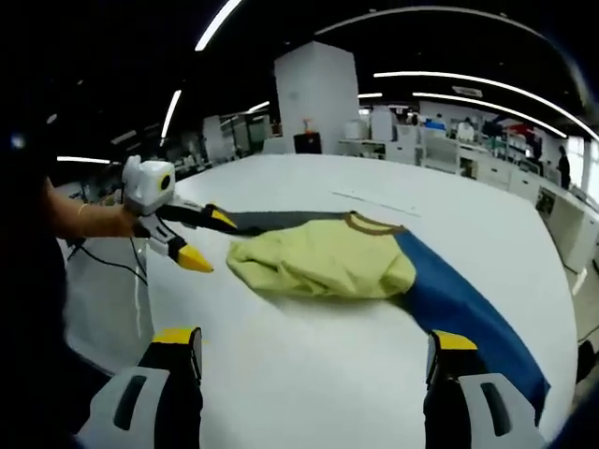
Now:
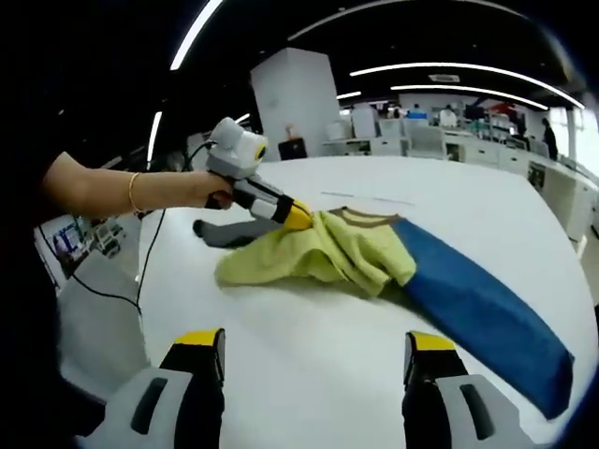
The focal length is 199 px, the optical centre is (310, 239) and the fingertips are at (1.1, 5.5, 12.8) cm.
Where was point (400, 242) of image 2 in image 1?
[401, 253]
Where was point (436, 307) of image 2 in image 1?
[430, 320]
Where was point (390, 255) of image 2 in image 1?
[391, 265]
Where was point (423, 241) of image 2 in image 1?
[423, 256]
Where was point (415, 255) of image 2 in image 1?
[414, 268]
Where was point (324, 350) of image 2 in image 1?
[321, 349]
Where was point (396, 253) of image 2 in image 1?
[397, 264]
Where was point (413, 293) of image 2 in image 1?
[409, 304]
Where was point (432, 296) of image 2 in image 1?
[427, 309]
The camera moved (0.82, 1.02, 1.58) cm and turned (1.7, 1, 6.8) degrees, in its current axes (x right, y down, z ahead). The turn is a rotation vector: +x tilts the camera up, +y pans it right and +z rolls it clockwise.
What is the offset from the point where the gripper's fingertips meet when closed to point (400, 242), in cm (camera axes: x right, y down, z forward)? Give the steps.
In image 1: (401, 253)
Lens distortion: small
Corrected for the turn = (401, 253) rotated by (-1.7, -1, -6.8) degrees = (398, 248)
Shift in y = 248 − 242 = 6 px, too small to triangulate
Depth by eye ≈ 25.7 cm
Right of the camera ≈ 12.4 cm
Down from the camera ≈ 0.4 cm
Offset = (right, down, depth) − fingertips = (12.4, 0.4, 25.7) − (1.1, 5.5, 12.8) = (11.3, -5.1, 12.9) cm
Between the fingers? no
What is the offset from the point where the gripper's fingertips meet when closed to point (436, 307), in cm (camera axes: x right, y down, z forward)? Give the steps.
In image 1: (430, 320)
Lens distortion: too large to triangulate
Depth by eye ≈ 18.5 cm
Right of the camera ≈ 14.4 cm
Down from the camera ≈ 7.7 cm
Offset = (right, down, depth) − fingertips = (14.4, 7.7, 18.5) − (1.1, 5.5, 12.8) = (13.3, 2.2, 5.7) cm
Between the fingers? no
